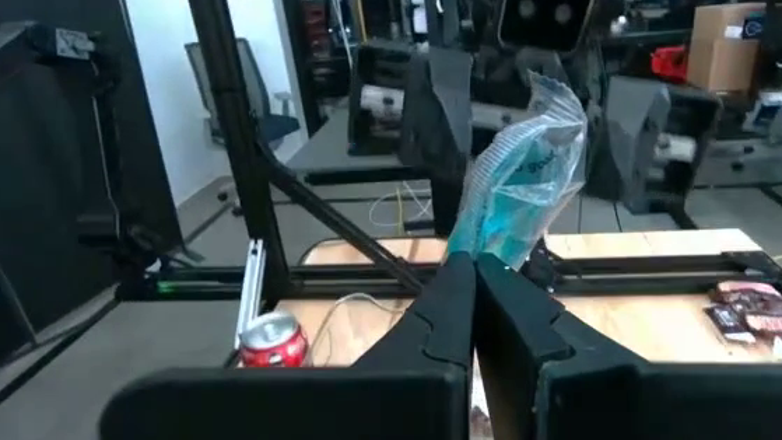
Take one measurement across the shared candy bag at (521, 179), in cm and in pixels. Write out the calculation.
Real size ~ 2.9 cm
Edge pixels: (483, 153), (562, 208)
Apparent size = sqrt((562 - 483)**2 + (208 - 153)**2) = 96 px
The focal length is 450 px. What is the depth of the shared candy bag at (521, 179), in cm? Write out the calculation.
Depth = focal length * real size / apparent size = 450 * 2.9 / 96 = 13.6 cm
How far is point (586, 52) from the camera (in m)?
0.231
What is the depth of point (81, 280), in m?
2.274
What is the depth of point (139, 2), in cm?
269.7
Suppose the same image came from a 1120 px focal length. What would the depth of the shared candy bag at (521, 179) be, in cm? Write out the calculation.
Depth = focal length * real size / apparent size = 1120 * 2.9 / 96 = 33.8 cm
